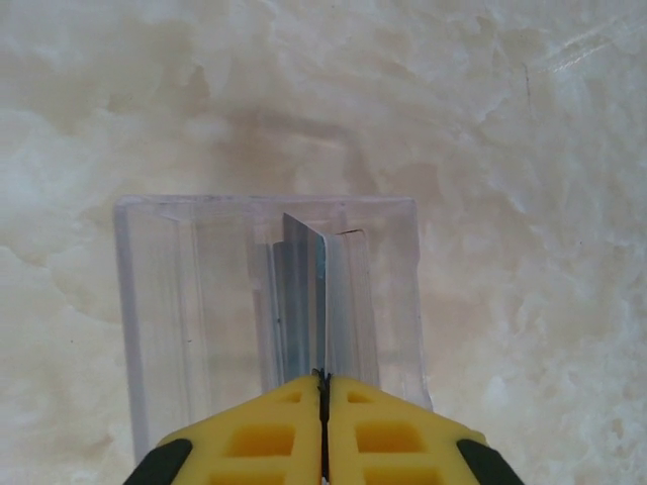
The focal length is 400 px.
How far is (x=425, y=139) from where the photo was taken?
0.209 meters

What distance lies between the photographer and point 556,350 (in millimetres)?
240

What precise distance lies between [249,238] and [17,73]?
0.102 metres

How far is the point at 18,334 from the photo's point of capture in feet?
0.454

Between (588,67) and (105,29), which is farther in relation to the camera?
(588,67)

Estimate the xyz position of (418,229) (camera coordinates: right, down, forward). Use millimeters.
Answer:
(48, -9, 205)

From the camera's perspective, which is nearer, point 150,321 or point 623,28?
point 150,321

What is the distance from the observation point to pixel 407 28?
0.208m

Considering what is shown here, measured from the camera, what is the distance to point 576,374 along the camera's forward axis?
0.806 ft

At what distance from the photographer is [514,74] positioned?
236mm

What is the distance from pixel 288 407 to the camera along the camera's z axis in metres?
0.074

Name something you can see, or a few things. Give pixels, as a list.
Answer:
- clear plastic stand [182, 303]

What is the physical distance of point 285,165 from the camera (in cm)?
17.9

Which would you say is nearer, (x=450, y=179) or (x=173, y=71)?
(x=173, y=71)

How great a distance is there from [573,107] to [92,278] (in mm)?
290

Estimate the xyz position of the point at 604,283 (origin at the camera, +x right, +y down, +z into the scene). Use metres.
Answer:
(0.185, 0.024, 0.259)

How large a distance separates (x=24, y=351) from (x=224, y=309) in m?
0.071

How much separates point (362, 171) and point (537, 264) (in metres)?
0.126
